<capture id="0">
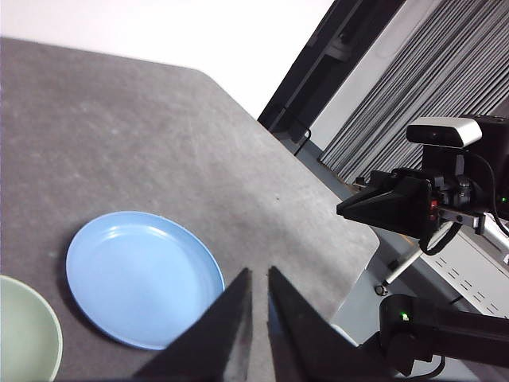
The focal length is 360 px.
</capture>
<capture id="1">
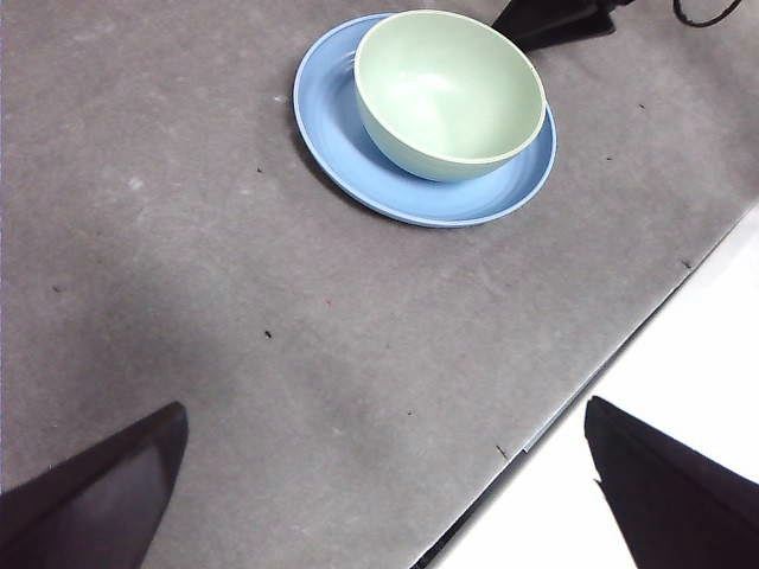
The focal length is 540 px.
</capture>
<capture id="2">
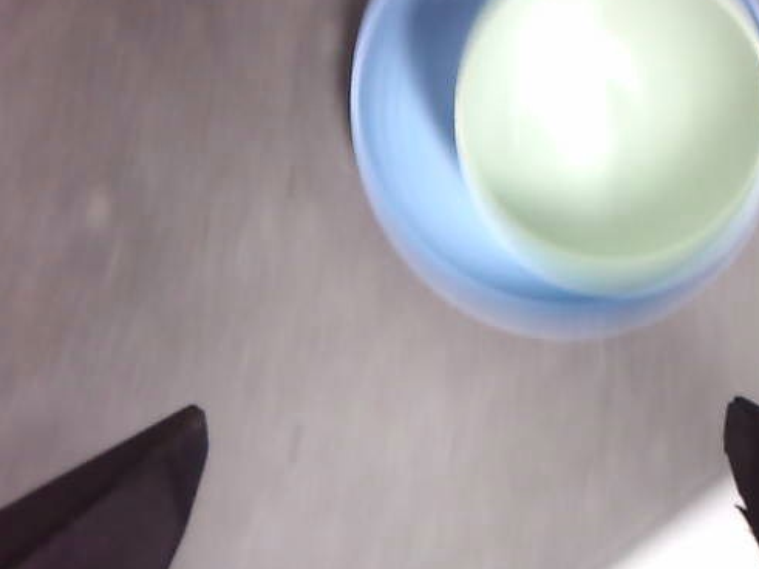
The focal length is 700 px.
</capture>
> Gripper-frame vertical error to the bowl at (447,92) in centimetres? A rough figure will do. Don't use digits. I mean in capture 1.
up by six centimetres
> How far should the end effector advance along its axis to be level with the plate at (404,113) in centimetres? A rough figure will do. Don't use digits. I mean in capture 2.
twenty-one centimetres
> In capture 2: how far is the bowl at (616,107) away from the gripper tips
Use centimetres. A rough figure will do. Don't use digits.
twenty-four centimetres
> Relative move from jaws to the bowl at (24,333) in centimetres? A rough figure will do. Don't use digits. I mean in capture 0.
left by twenty-one centimetres, then down by sixteen centimetres, then forward by fifteen centimetres
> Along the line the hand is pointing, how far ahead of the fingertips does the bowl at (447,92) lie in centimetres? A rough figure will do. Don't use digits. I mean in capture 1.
thirty-five centimetres
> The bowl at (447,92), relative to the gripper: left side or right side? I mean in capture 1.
right
